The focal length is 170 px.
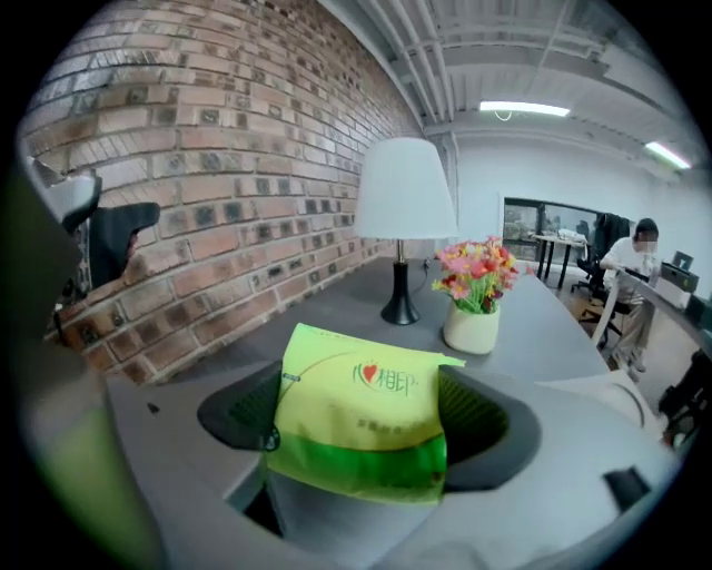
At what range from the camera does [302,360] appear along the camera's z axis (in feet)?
0.293

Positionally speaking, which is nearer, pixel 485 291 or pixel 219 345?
pixel 485 291

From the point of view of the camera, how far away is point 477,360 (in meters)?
0.246

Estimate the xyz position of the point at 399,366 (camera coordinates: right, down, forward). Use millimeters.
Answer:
(24, 47, 87)

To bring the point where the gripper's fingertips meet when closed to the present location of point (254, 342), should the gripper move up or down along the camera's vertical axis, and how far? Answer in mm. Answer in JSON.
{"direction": "down", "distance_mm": 89}

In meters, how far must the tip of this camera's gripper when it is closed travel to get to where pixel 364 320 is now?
0.312

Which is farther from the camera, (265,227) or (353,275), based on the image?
(353,275)

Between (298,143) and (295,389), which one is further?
(298,143)

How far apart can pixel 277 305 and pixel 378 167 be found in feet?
1.448

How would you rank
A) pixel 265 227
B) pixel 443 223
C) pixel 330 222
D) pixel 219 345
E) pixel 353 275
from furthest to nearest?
pixel 353 275, pixel 330 222, pixel 265 227, pixel 219 345, pixel 443 223

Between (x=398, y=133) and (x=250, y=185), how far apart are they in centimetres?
147.7

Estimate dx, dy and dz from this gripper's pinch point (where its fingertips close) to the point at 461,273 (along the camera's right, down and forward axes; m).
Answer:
(0.138, -0.065, 0.086)

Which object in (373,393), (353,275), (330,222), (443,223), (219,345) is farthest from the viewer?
(353,275)

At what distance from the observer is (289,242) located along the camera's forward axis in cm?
48.7

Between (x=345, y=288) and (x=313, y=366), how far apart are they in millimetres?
528

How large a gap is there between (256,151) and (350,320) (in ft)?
1.688

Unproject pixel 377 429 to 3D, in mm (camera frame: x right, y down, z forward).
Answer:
(10, 72, 67)

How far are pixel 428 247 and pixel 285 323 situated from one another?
9.903 ft

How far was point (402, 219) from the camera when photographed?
0.811 feet

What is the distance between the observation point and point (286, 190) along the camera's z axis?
1.462 feet

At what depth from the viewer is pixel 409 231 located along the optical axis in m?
0.245

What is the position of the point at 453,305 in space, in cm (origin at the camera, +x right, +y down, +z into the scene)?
(17.9, 4.2, 28.6)

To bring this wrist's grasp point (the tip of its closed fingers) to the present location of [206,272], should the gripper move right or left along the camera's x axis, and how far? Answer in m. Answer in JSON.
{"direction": "left", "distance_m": 0.328}

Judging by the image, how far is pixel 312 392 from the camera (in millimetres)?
77

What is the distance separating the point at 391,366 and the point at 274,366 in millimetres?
63

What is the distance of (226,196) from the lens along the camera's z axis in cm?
30.8

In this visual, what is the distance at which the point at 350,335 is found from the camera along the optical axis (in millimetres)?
361
